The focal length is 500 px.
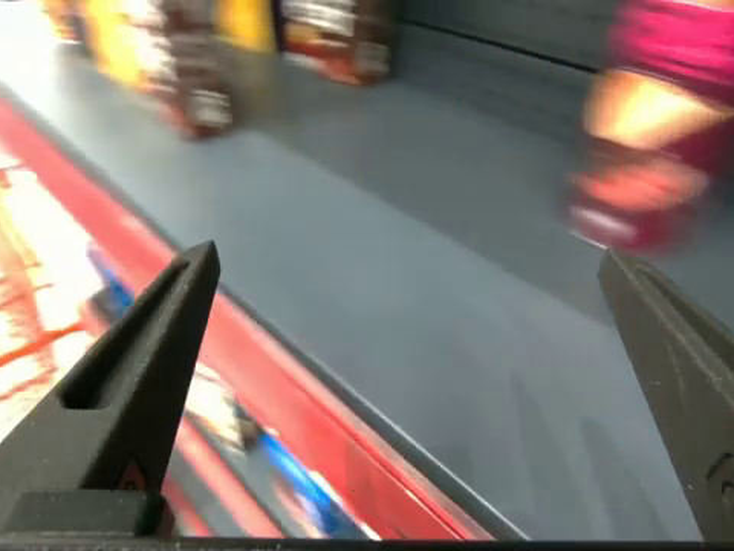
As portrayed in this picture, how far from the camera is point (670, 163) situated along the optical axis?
27.1 centimetres

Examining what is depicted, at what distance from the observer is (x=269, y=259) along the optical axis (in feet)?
1.025

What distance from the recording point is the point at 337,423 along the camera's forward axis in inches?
10.01

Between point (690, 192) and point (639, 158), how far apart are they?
3.9 centimetres

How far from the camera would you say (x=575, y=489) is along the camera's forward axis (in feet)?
0.691

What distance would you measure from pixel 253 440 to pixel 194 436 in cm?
8.7

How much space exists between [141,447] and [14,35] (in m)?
0.687

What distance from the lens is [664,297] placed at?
0.331ft

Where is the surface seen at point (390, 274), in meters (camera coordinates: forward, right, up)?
(0.302, 0.015, 0.000)

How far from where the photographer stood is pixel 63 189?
16.12 inches

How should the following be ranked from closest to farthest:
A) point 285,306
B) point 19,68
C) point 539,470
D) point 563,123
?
point 539,470 → point 285,306 → point 563,123 → point 19,68

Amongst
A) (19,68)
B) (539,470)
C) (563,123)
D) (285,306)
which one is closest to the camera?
(539,470)

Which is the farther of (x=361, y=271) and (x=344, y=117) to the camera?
(x=344, y=117)

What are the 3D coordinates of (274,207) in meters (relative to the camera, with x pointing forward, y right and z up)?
(0.348, -0.064, 0.047)

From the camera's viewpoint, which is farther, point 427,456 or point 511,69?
point 511,69

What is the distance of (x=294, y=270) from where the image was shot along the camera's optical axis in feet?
1.003

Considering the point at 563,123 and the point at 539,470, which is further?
the point at 563,123

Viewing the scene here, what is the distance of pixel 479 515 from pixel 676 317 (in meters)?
0.148

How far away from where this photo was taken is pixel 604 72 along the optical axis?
36.2 centimetres

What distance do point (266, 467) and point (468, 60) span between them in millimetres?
499

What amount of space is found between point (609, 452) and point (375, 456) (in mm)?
107

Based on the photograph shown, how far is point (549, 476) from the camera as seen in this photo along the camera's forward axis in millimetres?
215

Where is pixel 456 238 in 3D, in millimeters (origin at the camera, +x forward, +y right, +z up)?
(325, 58, 24)
